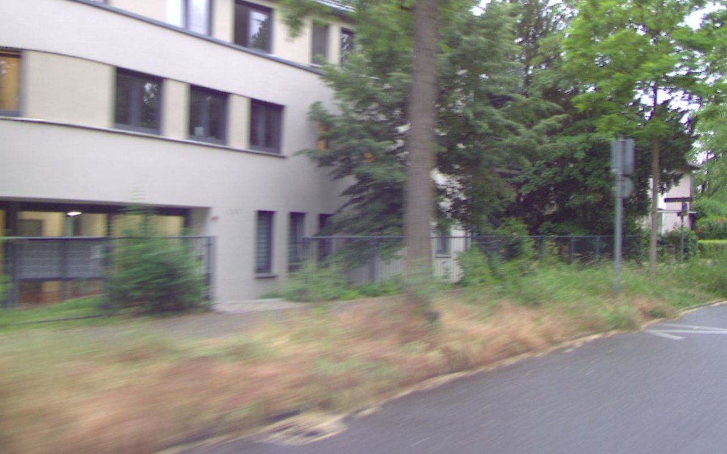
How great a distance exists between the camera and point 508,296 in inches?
404

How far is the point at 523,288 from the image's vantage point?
11435 millimetres

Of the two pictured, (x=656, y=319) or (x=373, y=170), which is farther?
(x=373, y=170)

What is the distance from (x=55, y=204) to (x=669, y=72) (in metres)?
13.5

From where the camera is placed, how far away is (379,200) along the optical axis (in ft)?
50.1

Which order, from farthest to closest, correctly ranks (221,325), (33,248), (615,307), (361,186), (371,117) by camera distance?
1. (361,186)
2. (371,117)
3. (33,248)
4. (615,307)
5. (221,325)

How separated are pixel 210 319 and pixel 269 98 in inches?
337

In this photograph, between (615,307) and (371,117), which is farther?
(371,117)

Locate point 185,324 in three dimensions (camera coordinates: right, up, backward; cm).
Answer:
(-255, -135, -851)

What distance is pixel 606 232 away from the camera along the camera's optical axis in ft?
79.4

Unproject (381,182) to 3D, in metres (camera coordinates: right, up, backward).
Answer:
(0.38, 1.01, -14.72)

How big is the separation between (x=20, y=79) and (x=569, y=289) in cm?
1117

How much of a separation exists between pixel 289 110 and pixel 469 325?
10359 mm

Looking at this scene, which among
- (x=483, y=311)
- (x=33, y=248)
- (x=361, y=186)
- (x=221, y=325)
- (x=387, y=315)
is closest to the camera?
(x=387, y=315)

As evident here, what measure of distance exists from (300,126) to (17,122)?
791cm

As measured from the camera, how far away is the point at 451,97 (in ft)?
60.0

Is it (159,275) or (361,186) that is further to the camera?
(361,186)

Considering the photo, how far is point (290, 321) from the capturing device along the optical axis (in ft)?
25.6

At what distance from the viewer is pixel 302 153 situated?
17367 mm

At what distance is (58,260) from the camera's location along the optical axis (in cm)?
1332

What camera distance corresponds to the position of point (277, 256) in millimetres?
16606

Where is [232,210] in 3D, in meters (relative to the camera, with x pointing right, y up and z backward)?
(-3.32, 0.42, -15.28)

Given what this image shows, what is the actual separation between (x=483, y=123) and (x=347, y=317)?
11.1m
